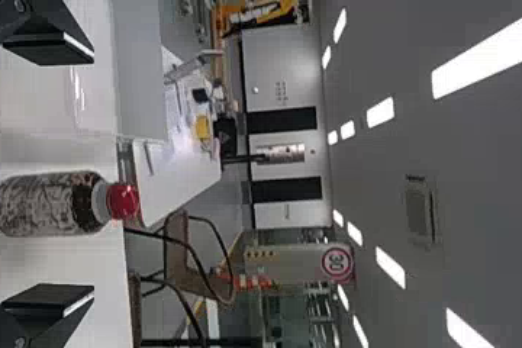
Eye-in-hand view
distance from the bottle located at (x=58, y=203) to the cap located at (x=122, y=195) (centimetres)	5.7
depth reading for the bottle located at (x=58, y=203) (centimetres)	29.4
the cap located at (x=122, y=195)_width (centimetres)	2.9
